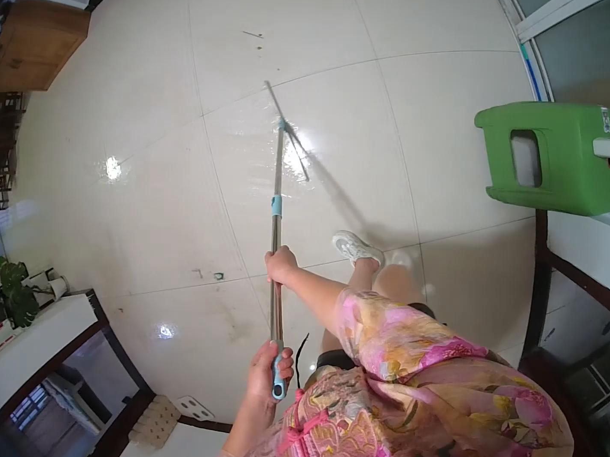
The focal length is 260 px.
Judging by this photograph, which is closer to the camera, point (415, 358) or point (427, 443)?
point (427, 443)

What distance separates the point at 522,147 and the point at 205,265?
1645 mm

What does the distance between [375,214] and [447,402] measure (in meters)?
0.969

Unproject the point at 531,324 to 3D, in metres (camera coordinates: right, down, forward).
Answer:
(1.263, 0.550, 0.998)

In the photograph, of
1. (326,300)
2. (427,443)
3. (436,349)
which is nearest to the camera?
(427,443)

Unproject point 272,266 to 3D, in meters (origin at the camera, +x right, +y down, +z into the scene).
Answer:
(-0.063, 0.072, 0.501)

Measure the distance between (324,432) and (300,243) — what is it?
900mm

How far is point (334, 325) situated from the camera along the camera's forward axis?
1.088 ft

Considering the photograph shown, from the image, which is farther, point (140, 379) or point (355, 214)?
point (140, 379)

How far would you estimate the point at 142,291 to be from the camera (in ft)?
4.712

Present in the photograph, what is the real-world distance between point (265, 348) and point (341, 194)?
780mm

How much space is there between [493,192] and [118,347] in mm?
2871

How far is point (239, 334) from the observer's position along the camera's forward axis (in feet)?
4.401

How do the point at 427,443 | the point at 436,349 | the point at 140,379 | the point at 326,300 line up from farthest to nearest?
the point at 140,379
the point at 326,300
the point at 436,349
the point at 427,443

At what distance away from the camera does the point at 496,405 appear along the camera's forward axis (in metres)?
0.087

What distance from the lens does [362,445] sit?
144mm

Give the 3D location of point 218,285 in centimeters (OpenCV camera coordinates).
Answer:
(-44.8, 29.2, 128.6)

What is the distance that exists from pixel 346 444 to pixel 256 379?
248 mm

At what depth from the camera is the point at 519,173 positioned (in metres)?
0.874

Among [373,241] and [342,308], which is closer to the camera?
[342,308]

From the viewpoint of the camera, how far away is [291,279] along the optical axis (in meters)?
0.452

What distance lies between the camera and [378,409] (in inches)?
6.75

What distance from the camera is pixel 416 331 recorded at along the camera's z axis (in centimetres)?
22.2
